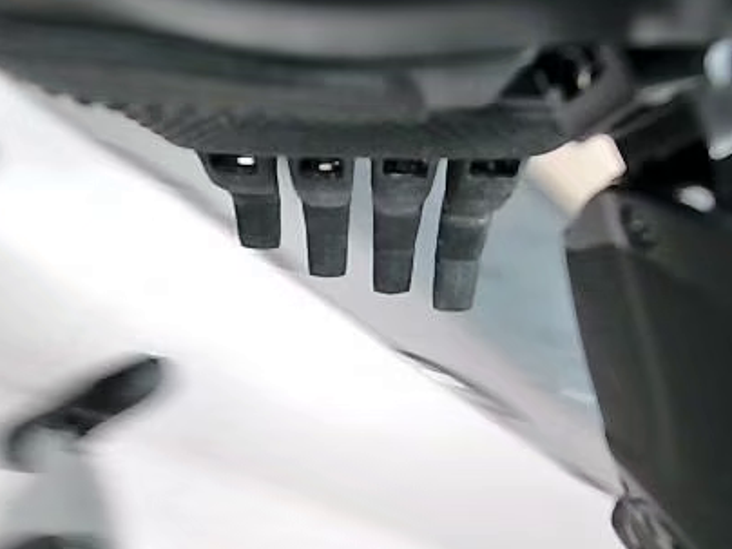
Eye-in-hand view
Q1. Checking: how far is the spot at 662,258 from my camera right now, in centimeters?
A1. About 6.3 cm.

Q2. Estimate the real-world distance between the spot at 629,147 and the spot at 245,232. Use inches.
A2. About 4.4 in.

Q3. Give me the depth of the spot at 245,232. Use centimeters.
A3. About 15.7 cm.

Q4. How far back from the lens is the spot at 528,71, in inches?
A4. About 2.6 in.

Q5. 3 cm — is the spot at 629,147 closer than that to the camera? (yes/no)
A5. No.

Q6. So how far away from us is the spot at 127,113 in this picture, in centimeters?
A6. About 7.0 cm.

